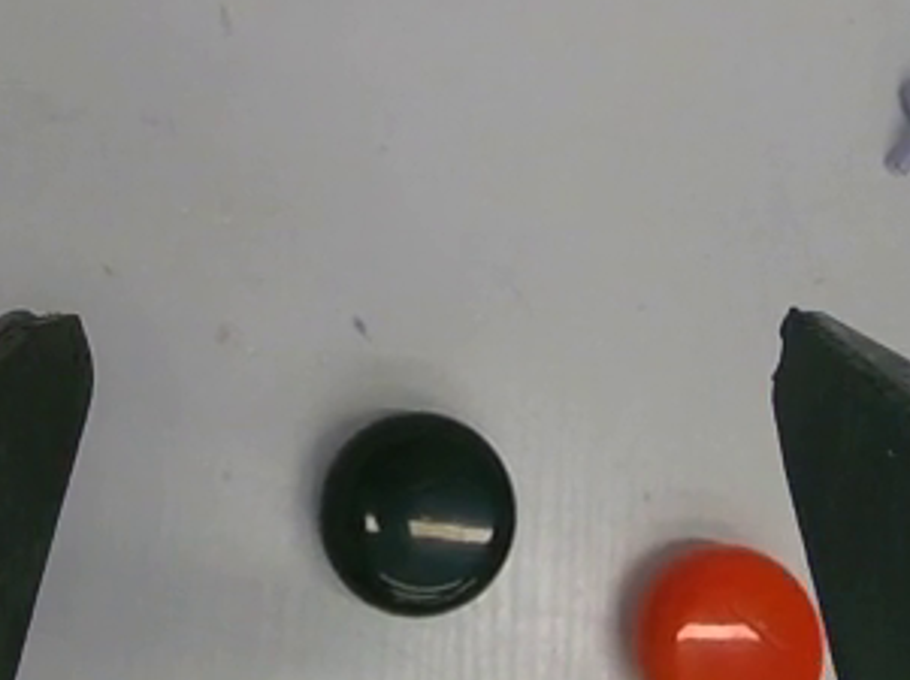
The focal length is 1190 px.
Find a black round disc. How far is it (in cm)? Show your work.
Pixel: (415, 500)
Edges: (418, 415), (418, 615)
Apparent size = 615 − 415 = 200 px
True size ≈ 4.7 cm
Distance = focal length × true size ÷ apparent size = 1190 × 4.7 ÷ 200 = 28.0 cm
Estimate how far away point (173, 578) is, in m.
0.286
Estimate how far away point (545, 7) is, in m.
0.344
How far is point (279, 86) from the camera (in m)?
0.320
